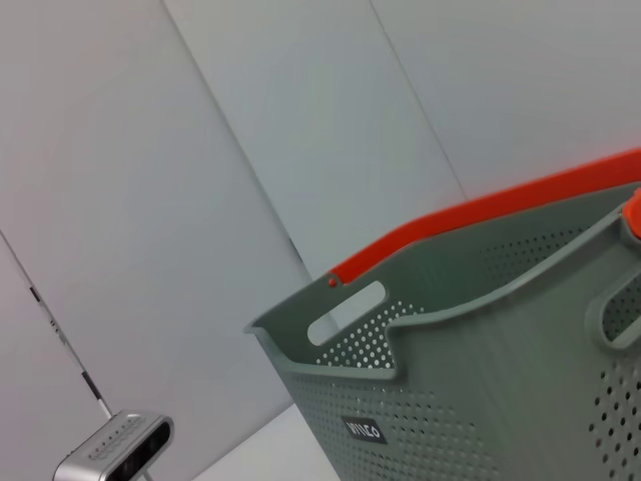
Of pixel [450, 213] and pixel [25, 82], nearest the camera position is pixel [450, 213].
Relative to the camera, pixel [246, 411] is deeper than pixel [436, 97] by 12.2 inches.
The picture puts pixel [447, 385] at a depth of 13.8 inches.
In this image, the depth of pixel [14, 200] is roughly 33.1 inches.
From where the picture was taken, pixel [102, 151] is about 35.1 inches away.
distance from pixel [102, 151] to pixel [14, 200] is roughly 5.4 inches
A string stretched from pixel [450, 213] to pixel [447, 385] would measure 13.1 inches.
